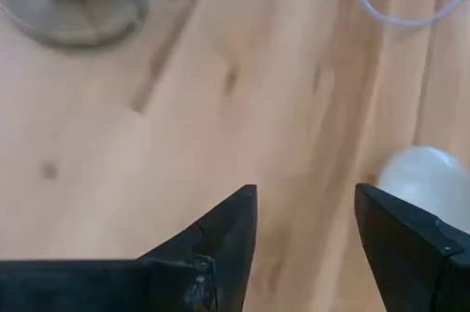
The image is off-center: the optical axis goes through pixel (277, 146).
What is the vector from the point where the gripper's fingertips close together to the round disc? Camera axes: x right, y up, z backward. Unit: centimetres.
-15.5, 11.5, -12.1

